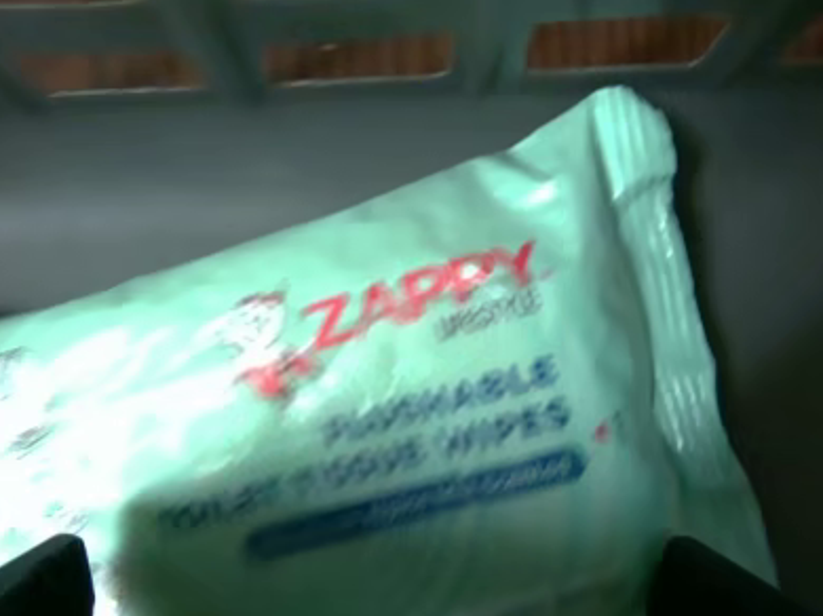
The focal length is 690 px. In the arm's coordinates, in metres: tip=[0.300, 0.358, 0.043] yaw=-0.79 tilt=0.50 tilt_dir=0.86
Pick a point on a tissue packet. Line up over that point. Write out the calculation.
Tissue packet: at (366, 435)
Spot straight below the gripper: (357, 568)
Gap right in the image ≈ 0.001 m
Gap up in the image ≈ 0.020 m
Image right, in the arm's axes = (cos(yaw), sin(yaw)) = (cos(-0.79), sin(-0.79)) = (0.704, -0.710)
Image up, in the arm's axes = (-sin(yaw), cos(yaw)) = (0.710, 0.704)
Move = gap right × image right + gap up × image up = 0.001 × (0.704, -0.710) + 0.020 × (0.710, 0.704) = (0.015, 0.013) m
Goal = tip + move = (0.300, 0.358) + (0.015, 0.013) = (0.315, 0.371) m
Distance to move = √(0.015² + 0.013²) = 0.01985 m
Lined up to begin with (within 0.02 m)? 0.01985 < 0.02, so yes
